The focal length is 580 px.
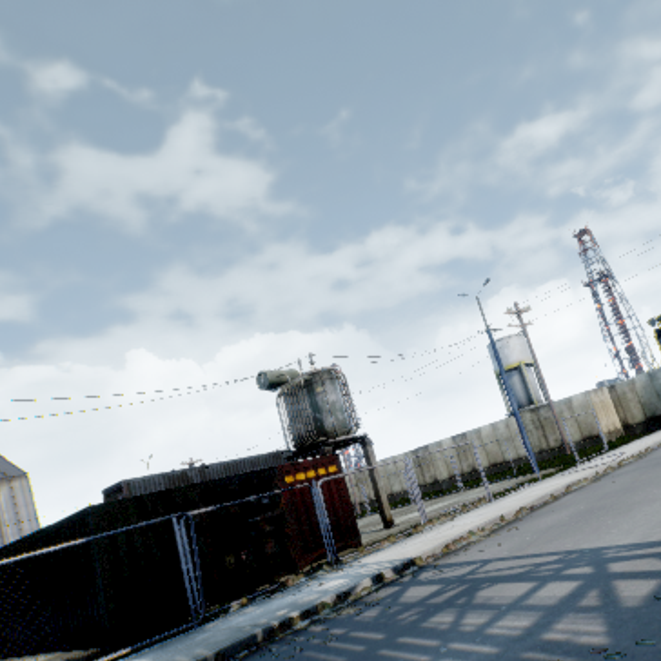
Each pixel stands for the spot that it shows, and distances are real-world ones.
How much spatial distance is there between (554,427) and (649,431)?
600 centimetres

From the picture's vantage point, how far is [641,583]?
19.1 ft

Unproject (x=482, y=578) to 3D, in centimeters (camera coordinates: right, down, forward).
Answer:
(240, 390, 871)

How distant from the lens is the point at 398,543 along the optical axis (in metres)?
15.4

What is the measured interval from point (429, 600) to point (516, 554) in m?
2.22

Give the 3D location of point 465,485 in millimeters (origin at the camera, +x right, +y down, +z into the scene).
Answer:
(8620, 9847, 35130)

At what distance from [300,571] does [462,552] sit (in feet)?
20.1

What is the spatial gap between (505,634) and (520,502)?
38.1 feet

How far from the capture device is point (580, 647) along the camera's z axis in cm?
469

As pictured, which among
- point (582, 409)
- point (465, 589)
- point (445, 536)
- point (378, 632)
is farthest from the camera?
point (582, 409)

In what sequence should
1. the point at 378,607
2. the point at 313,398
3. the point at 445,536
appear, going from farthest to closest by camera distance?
the point at 313,398 → the point at 445,536 → the point at 378,607

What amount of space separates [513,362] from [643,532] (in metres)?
51.7

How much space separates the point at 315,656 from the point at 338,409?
15.1 m

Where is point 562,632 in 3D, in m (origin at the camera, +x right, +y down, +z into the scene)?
(2.21, 2.89, 5.19)

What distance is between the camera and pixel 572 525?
10.8 metres

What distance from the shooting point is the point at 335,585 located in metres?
11.4

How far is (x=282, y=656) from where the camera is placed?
7.89 metres

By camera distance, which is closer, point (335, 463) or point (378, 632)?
point (378, 632)

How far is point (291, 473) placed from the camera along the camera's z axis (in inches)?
694

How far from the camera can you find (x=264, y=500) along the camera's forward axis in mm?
16661

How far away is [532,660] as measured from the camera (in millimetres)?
4774

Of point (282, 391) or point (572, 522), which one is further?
point (282, 391)

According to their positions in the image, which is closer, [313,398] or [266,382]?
[313,398]
